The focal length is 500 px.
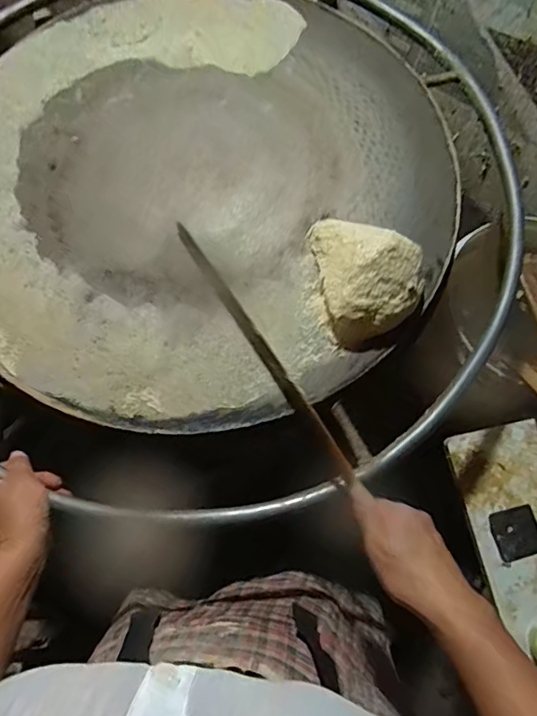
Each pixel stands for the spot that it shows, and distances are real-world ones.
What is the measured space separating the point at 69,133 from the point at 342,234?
0.375m

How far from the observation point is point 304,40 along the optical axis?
0.686 m

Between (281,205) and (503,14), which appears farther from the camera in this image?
(503,14)

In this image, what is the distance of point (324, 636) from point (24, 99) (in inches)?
28.78

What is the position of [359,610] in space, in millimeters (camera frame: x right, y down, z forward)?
(127, 351, 699)

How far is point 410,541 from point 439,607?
0.057 m

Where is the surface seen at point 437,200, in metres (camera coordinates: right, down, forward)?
(0.203, -0.189, 0.603)

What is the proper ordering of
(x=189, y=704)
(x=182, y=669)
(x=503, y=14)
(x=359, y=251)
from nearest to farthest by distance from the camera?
(x=189, y=704)
(x=182, y=669)
(x=359, y=251)
(x=503, y=14)

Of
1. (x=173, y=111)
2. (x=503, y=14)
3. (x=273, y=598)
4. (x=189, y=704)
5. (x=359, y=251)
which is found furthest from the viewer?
(x=503, y=14)

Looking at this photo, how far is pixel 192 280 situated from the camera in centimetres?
56.6

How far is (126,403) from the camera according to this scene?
527 mm

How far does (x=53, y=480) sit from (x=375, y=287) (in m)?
0.399

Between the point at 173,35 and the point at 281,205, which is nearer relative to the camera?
the point at 281,205

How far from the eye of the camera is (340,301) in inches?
20.23

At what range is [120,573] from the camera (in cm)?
81.6

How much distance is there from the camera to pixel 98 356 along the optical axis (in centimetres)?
54.3

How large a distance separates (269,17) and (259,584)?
757 mm

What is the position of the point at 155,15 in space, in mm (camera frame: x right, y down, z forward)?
(-157, -476, 699)

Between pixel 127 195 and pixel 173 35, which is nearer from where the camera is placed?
pixel 127 195

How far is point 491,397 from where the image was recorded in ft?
2.359

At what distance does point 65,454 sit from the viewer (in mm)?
1258

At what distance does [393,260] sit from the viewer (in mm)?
512

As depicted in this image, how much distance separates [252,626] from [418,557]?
0.157 m
